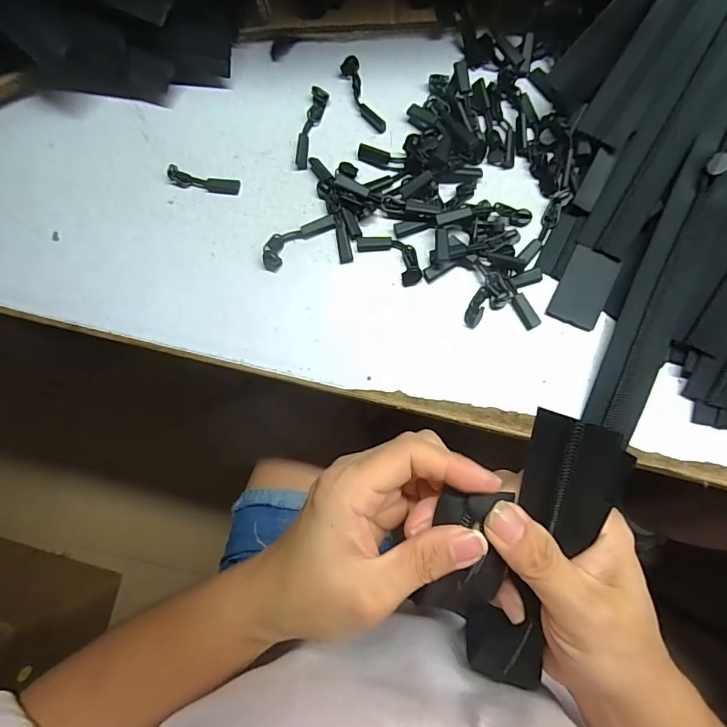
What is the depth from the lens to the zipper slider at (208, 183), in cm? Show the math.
Edges: (166, 173), (240, 191)
Physical size parallel to the image plane ~ 5.5 cm
Size in the image = sqrt((240 - 166)**2 + (191 - 173)**2) = 76 px
Focal length ~ 440 px
Depth = focal length * physical size / size in the image = 440 * 5.5 / 76 = 31.8 cm
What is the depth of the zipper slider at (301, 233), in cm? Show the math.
Edges: (263, 265), (333, 215)
Physical size parallel to the image plane ~ 5.9 cm
Size in the image = sqrt((333 - 263)**2 + (265 - 215)**2) = 86 px
Depth = focal length * physical size / size in the image = 440 * 5.9 / 86 = 30.2 cm
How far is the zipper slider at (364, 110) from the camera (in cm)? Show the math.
Edges: (345, 57), (379, 133)
Physical size parallel to the image plane ~ 6.0 cm
Size in the image = sqrt((379 - 345)**2 + (133 - 57)**2) = 83 px
Depth = focal length * physical size / size in the image = 440 * 6.0 / 83 = 31.8 cm
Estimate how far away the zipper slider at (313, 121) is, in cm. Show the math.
Edges: (321, 88), (299, 170)
Physical size parallel to the image plane ~ 6.2 cm
Size in the image = sqrt((321 - 299)**2 + (170 - 88)**2) = 85 px
Depth = focal length * physical size / size in the image = 440 * 6.2 / 85 = 32.1 cm
